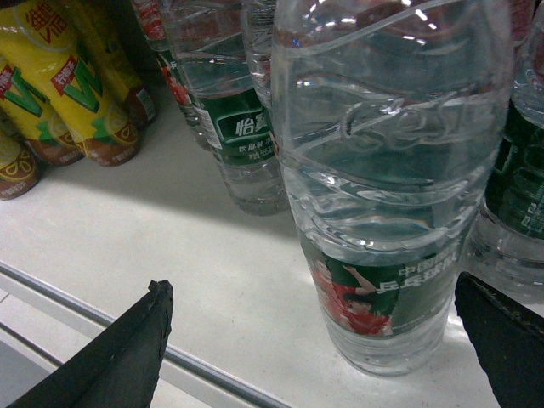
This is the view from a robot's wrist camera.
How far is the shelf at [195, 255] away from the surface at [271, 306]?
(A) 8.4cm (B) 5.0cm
A
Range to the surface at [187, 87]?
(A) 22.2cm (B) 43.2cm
A
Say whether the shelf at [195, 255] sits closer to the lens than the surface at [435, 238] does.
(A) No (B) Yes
A
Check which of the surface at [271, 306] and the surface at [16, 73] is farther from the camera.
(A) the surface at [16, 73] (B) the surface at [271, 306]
A
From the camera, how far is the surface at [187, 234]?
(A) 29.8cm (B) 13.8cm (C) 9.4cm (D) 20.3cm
A
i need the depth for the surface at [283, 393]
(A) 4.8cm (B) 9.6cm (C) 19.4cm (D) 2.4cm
C
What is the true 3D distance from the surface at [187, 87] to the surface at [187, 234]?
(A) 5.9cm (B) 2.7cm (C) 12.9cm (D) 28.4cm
C
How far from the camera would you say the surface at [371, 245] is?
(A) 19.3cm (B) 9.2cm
B
